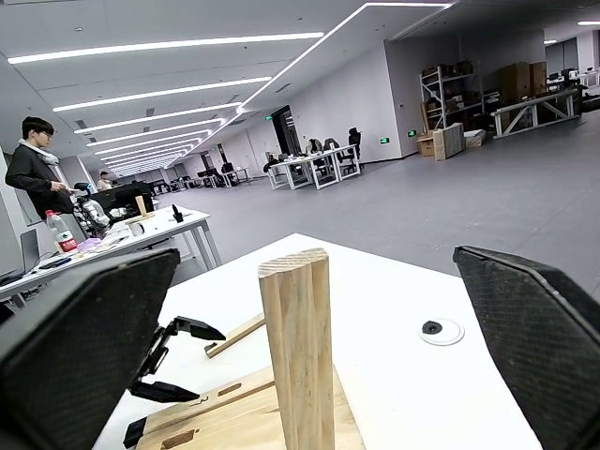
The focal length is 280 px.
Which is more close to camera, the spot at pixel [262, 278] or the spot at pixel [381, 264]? the spot at pixel [262, 278]
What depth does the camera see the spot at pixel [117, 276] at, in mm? 66 millimeters
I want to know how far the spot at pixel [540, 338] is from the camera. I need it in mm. 62 millimeters
